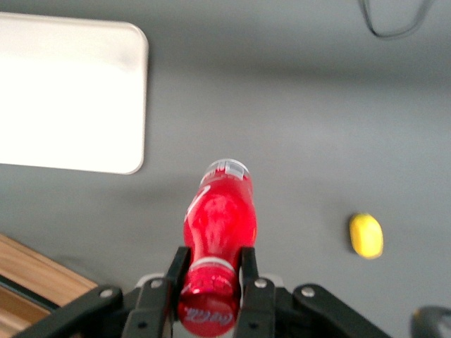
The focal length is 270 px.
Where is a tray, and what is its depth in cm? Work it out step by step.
Pixel: (71, 98)
Endpoints: (68, 169), (75, 19)
Size in pixels = √((75 - 68)² + (169 - 19)²) = 150 px
Physical size ≈ 26.7 cm
Depth = focal length × physical size / size in pixels = 270 × 26.7 / 150 = 48.1 cm
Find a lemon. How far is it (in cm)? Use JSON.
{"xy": [366, 236], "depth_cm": 48.8}
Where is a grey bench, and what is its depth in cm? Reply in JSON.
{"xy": [296, 113], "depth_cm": 49.5}
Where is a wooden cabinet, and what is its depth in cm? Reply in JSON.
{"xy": [32, 278], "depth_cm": 49.1}
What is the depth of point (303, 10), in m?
0.47
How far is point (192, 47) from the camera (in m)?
0.48
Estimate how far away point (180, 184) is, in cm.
51.4
